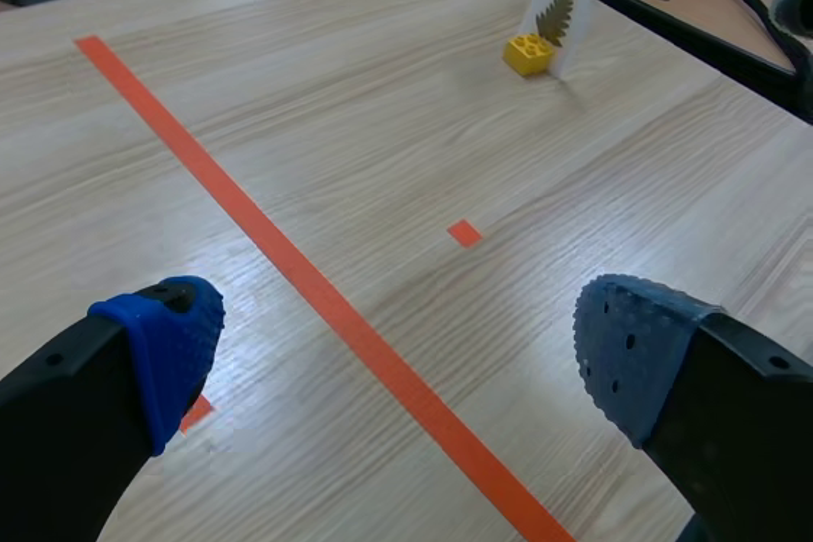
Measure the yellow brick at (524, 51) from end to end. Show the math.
Actual span ≈ 4.4 cm
Edge pixels: (510, 41), (547, 69)
Span in pixels = √((547 − 510)² + (69 − 41)²) = 46 px
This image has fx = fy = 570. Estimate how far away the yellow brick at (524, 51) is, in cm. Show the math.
Distance from the camera = focal length × actual span / span in pixels = 570 × 4.4 / 46 = 54.5 cm
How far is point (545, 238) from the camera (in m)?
0.402
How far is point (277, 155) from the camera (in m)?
0.409
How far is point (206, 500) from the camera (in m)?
0.264
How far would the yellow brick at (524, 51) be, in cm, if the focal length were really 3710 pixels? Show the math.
Distance from the camera = focal length × actual span / span in pixels = 3710 × 4.4 / 46 = 354.9 cm
